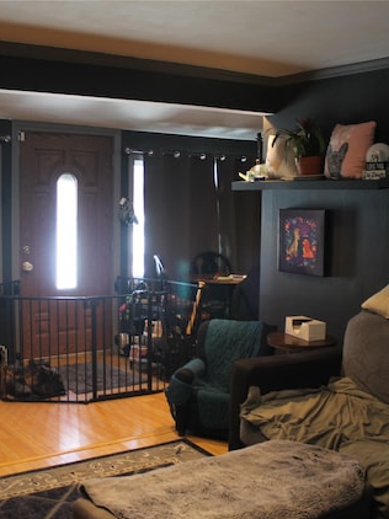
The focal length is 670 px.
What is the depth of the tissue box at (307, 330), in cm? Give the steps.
Endpoints: (284, 325), (326, 332)
True span ≈ 26.8 cm
Span in the image = √((326 - 284)² + (332 - 325)²) = 43 px
Depth = focal length · true span / span in the image = 670 · 26.8 / 43 = 417.6 cm
